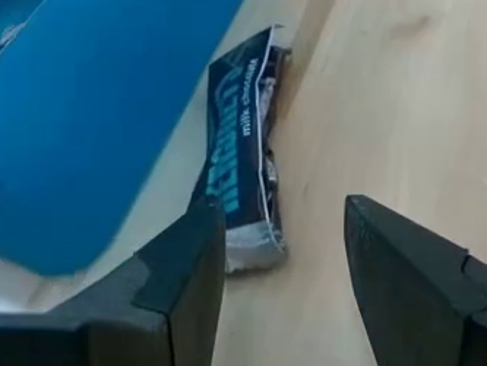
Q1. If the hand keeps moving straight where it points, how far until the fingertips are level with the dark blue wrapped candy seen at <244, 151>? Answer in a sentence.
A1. Ignoring sideways offset, the dark blue wrapped candy seen at <244, 151> is ahead of the fingertips along the gripper's axis by 2.5 cm.

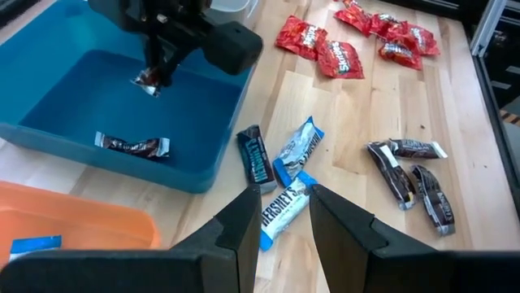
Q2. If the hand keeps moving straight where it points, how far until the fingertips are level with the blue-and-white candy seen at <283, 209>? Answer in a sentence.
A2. Ignoring sideways offset, the blue-and-white candy seen at <283, 209> is ahead of the fingertips along the gripper's axis by 13.7 cm.

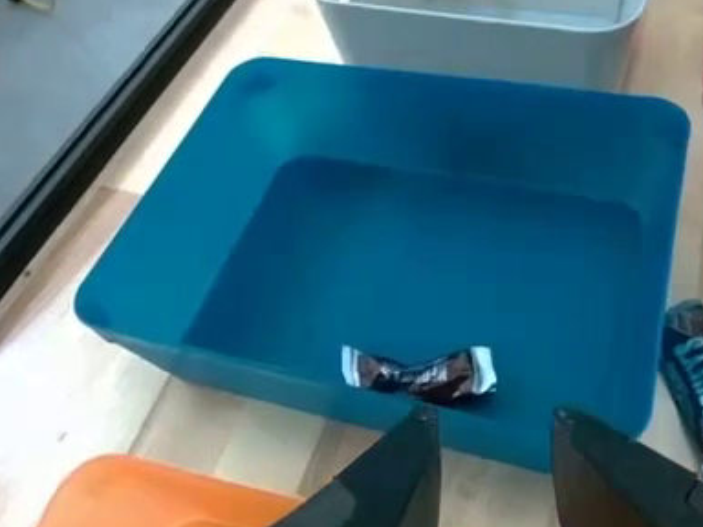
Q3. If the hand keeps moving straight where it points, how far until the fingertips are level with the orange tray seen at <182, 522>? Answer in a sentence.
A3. Ignoring sideways offset, the orange tray seen at <182, 522> is ahead of the fingertips along the gripper's axis by 13.0 cm.

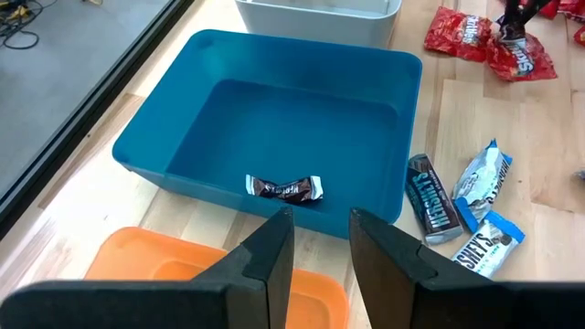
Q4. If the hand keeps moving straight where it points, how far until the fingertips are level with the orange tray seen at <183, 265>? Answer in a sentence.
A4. Ignoring sideways offset, the orange tray seen at <183, 265> is ahead of the fingertips along the gripper's axis by 12.8 cm.

